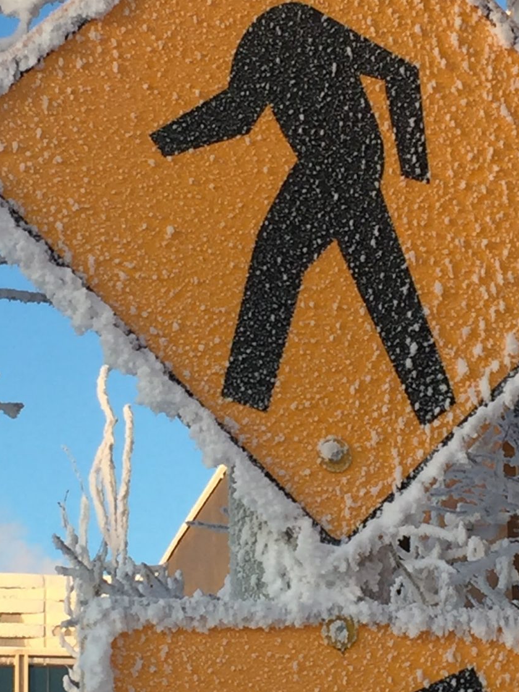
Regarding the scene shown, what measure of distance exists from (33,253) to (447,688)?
0.68 m

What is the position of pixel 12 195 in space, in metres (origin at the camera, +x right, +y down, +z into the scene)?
(-0.29, -0.17, 1.94)

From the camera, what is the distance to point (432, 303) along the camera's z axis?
6.40 ft

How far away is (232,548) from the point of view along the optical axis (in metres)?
2.21

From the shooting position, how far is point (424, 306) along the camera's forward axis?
1949 mm

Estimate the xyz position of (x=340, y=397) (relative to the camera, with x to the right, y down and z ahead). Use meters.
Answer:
(0.09, 0.06, 1.93)

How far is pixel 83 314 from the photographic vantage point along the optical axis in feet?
6.28

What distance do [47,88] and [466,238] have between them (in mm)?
524

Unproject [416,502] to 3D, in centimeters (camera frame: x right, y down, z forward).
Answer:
(18, 18, 189)

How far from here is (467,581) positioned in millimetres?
6697

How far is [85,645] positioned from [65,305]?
0.40m

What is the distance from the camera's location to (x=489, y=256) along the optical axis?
1.96m

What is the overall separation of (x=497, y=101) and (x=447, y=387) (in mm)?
353

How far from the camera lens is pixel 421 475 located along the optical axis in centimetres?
191

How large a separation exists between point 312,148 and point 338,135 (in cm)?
4

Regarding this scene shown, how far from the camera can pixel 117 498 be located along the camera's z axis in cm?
1239

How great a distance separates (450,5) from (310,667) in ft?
2.68

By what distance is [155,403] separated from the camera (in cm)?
191
